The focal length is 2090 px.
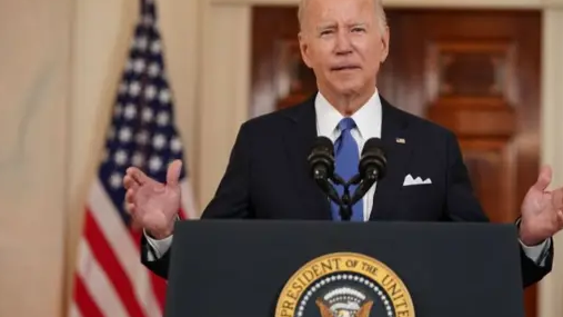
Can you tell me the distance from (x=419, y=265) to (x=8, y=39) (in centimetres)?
679

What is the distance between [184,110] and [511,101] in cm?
170

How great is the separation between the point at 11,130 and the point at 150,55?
2.53 ft

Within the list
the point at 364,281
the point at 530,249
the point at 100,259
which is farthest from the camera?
the point at 100,259

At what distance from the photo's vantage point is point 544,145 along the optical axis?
415 inches

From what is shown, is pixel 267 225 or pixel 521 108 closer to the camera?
pixel 267 225

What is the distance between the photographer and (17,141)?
1012 centimetres

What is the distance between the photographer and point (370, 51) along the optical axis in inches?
188

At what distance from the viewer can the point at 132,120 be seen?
988 centimetres

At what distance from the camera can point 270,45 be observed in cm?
1084

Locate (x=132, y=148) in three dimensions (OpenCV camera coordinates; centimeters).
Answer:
(-70, -5, 986)

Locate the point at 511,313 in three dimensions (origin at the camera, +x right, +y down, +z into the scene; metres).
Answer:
(0.39, 0.26, 3.58)

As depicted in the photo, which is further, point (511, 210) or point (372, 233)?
point (511, 210)

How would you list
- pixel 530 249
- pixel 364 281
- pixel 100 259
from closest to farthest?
pixel 364 281
pixel 530 249
pixel 100 259

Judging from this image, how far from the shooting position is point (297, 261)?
3564mm

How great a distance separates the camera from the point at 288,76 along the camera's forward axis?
10852mm

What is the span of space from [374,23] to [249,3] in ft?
19.2

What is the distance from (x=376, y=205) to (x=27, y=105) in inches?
230

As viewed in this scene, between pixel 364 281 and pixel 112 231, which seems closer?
pixel 364 281

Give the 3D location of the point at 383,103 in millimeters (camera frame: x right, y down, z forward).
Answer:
(240, -128, 4923)

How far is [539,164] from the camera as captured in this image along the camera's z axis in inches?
417

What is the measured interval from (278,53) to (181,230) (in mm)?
7192

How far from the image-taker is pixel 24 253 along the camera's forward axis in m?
10.0
